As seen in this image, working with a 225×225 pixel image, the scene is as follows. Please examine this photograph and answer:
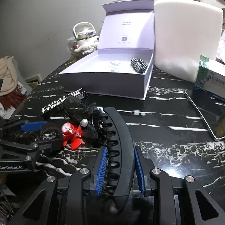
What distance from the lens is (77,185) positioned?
60 millimetres

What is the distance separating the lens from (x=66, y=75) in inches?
10.39

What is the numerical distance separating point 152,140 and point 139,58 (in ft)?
1.06

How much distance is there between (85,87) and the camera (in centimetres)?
26.9

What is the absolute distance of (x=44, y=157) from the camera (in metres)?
0.16

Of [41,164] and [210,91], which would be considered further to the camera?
[210,91]

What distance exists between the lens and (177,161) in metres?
0.13

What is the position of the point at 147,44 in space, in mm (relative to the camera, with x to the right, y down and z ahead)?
(117, -242, 336)

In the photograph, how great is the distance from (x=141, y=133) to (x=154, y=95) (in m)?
0.11

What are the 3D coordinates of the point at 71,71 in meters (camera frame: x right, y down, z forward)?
(-0.124, -0.122, 0.310)

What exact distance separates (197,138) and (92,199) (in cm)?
18.2

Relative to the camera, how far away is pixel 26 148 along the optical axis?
0.11 metres

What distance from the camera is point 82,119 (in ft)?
0.55

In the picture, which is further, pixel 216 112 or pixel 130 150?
pixel 216 112

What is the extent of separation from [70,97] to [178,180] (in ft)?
0.65

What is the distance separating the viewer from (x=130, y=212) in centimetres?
9.2
